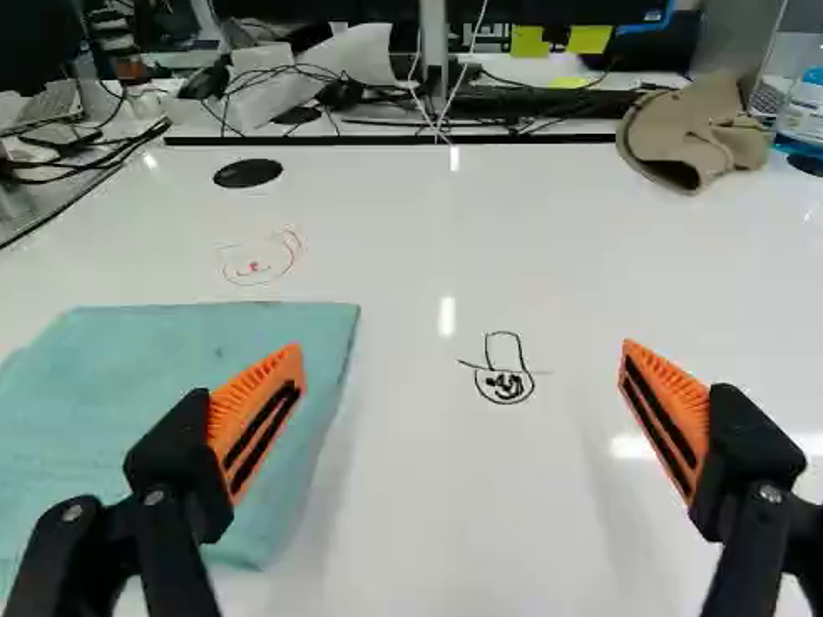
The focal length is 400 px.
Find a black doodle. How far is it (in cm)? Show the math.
Location: (504, 382)
Edge pixels: (474, 376), (523, 360)
Span in pixels = √((523 − 474)² + (376 − 360)²) = 52 px
Actual span ≈ 4.0 cm
Distance from the camera = focal length × actual span ÷ span in pixels = 400 × 4.0 ÷ 52 = 30.8 cm
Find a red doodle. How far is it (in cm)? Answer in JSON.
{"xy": [260, 260], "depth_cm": 39.6}
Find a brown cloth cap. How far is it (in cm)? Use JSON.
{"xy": [695, 134], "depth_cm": 59.4}
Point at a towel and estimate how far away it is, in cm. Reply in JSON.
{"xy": [89, 403], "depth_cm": 25.7}
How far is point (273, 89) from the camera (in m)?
0.674
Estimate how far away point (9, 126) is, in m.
0.787
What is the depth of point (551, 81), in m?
0.885
